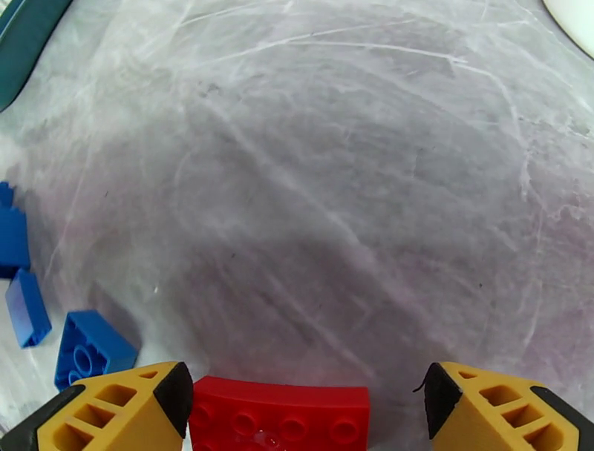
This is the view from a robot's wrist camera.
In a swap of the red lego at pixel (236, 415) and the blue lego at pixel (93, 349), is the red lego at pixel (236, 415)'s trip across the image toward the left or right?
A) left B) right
A
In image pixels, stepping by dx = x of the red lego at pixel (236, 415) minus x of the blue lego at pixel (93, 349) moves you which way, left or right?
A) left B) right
B
